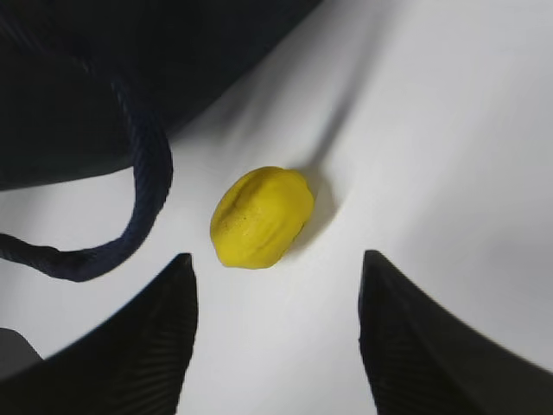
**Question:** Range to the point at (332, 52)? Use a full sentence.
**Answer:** Looking through the camera, the point at (332, 52) is about 24 cm away.

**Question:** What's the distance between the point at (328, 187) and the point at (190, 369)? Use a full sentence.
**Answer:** The point at (190, 369) lies at a distance from the point at (328, 187) of about 17 cm.

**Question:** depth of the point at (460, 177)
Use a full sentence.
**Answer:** Looking through the camera, the point at (460, 177) is about 21 cm away.

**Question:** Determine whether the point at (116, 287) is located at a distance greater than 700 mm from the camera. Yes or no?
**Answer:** No

